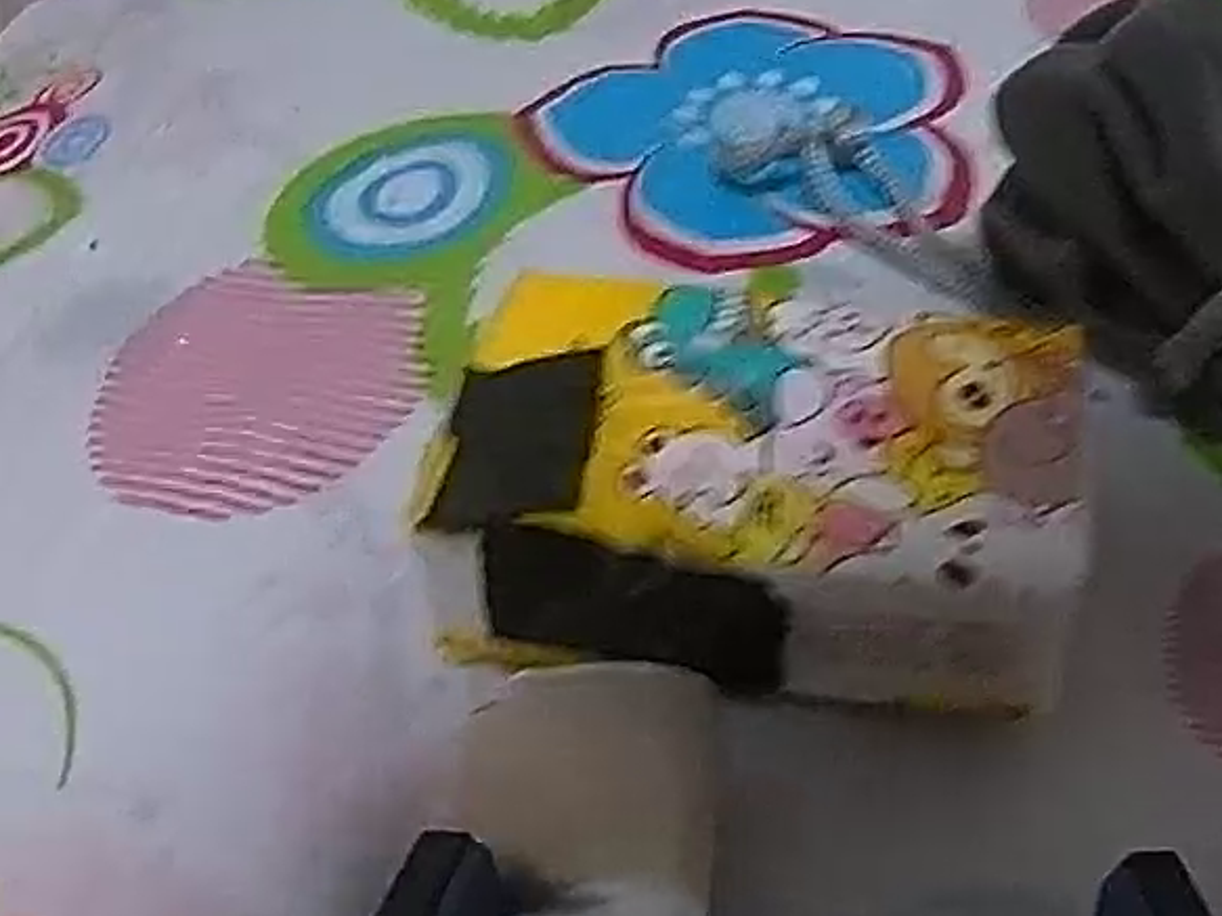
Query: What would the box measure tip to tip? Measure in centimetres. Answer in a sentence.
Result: The estimated length of the box is 7.3 centimetres.
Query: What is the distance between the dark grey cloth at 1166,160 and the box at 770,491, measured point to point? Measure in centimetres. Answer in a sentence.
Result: The segment joining the dark grey cloth at 1166,160 and the box at 770,491 has a length of 6.7 centimetres.
